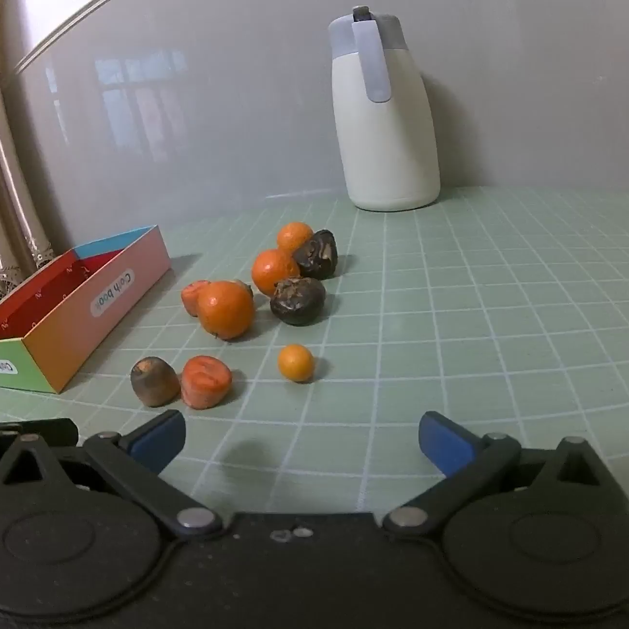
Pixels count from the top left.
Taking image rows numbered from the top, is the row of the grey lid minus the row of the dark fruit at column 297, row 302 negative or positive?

Negative.

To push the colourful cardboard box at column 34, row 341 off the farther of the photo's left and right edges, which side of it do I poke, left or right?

Left.

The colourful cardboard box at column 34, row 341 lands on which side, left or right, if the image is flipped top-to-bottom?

Left.

